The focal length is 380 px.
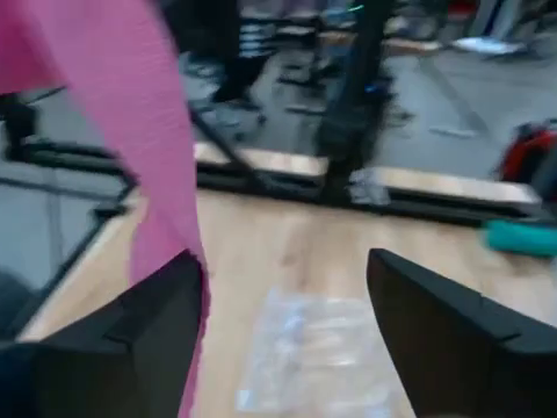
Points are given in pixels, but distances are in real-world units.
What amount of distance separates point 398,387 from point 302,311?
0.442ft

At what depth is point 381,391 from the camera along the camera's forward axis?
402mm

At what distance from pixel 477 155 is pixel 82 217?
2680mm

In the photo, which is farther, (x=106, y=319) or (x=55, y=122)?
(x=55, y=122)

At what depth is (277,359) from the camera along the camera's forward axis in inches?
16.48

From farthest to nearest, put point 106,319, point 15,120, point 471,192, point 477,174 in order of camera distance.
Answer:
point 477,174 → point 471,192 → point 15,120 → point 106,319

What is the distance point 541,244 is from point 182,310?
0.69 meters

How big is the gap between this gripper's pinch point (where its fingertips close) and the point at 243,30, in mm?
180

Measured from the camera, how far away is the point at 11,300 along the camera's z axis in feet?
1.69

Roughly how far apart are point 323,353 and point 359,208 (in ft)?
1.01

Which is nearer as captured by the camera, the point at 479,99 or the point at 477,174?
the point at 477,174

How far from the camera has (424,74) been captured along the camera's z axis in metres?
4.48

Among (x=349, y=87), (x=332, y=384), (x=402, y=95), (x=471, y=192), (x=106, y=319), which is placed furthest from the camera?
(x=402, y=95)

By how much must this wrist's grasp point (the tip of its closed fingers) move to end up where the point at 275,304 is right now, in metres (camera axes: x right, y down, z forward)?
(-0.007, 0.105, 0.372)

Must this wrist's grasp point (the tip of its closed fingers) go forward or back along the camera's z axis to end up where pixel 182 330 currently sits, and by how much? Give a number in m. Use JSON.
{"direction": "back", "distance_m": 0.028}

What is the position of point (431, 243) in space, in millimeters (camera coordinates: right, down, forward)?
(247, 56, 625)

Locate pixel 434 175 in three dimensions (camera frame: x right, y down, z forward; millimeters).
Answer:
(326, -70, 805)

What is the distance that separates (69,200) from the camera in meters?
1.87

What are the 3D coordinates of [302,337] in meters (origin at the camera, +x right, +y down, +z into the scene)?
(0.027, 0.152, 0.445)

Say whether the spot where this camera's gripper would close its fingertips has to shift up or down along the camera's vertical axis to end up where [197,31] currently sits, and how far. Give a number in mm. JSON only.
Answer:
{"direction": "up", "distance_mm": 117}

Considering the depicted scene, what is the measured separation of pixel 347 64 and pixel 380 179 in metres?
0.27

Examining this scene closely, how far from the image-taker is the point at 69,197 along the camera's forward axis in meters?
1.89

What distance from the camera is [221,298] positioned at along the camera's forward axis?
0.48 meters

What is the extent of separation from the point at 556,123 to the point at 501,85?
8.034 ft

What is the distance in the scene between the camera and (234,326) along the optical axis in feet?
1.46

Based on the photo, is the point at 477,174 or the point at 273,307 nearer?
the point at 273,307

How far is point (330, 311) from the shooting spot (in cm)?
48.4
